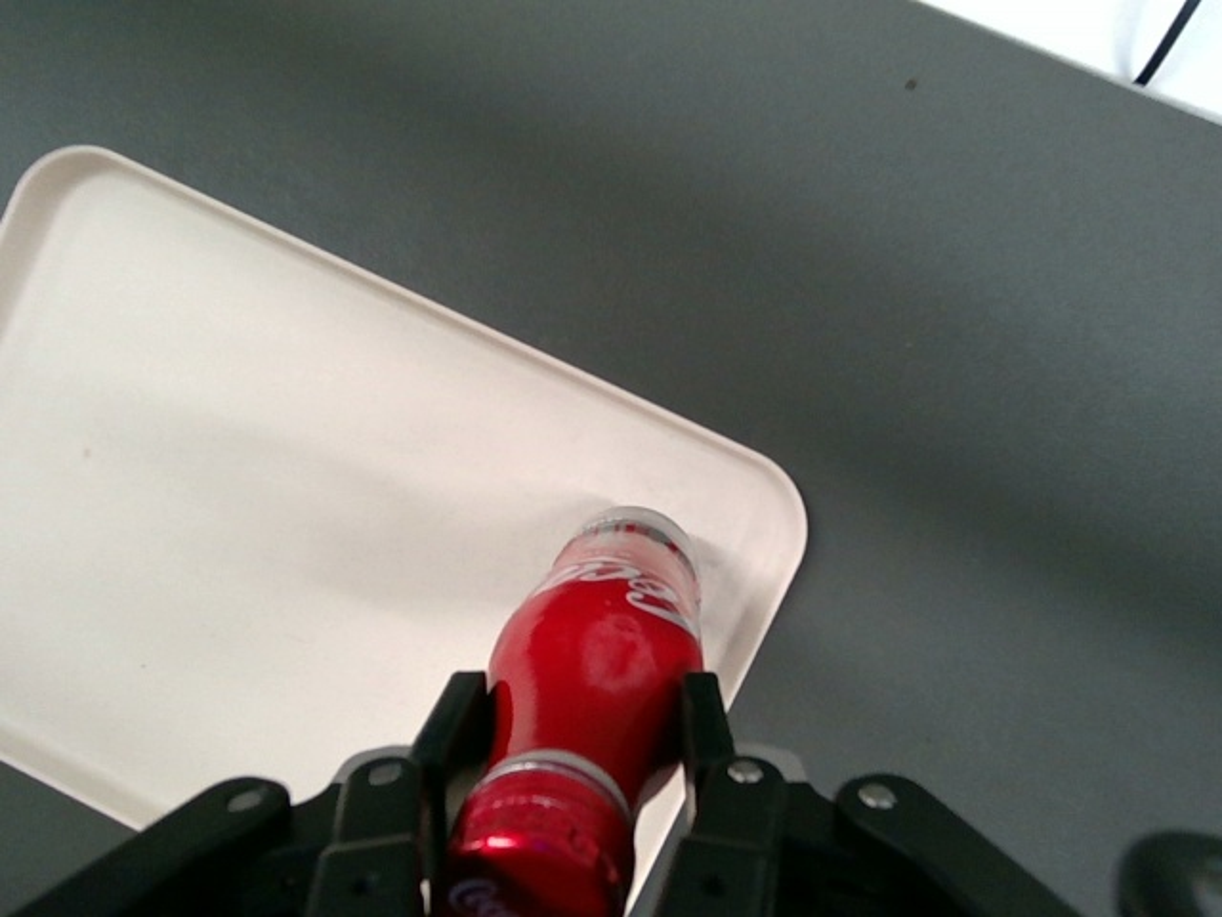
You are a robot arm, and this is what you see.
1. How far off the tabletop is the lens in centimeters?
31.3cm
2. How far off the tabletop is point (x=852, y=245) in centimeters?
0.0cm
